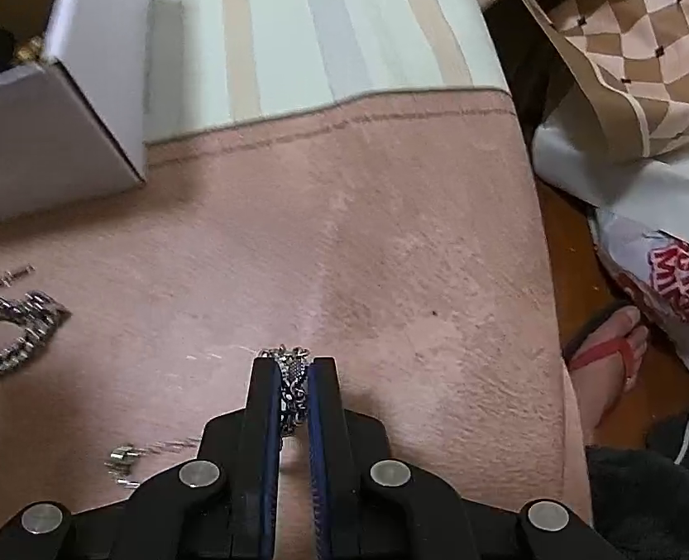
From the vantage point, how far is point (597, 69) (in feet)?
1.464

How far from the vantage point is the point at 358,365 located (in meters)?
0.152

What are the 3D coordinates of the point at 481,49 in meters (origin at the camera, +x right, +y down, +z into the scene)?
(0.060, -0.096, 0.195)

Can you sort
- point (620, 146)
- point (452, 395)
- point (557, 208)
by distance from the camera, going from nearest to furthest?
point (452, 395) < point (620, 146) < point (557, 208)

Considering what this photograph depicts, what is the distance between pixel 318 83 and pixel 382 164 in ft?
0.148

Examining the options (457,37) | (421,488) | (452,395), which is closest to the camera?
(421,488)

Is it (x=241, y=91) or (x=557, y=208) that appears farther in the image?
(x=557, y=208)

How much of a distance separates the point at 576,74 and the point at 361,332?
42.4cm

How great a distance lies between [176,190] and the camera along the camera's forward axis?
17.5 centimetres

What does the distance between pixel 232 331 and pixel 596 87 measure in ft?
1.473

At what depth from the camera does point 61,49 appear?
0.369 ft

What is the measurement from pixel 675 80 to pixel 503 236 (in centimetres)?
46.7

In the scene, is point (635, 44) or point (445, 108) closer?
point (445, 108)

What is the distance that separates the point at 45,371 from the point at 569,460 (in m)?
0.182

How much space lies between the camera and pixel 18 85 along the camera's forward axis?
0.373ft

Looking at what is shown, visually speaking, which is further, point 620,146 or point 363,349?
point 620,146

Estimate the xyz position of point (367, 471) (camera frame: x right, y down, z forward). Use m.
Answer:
(0.004, 0.030, 0.076)

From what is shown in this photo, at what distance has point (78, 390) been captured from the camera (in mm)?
151

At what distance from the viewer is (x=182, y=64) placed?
197 mm

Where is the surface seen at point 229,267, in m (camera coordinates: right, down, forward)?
(-0.038, -0.004, 0.165)

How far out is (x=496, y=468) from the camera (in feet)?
0.461

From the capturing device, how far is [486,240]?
0.165 meters

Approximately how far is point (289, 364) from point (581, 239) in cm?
58.9
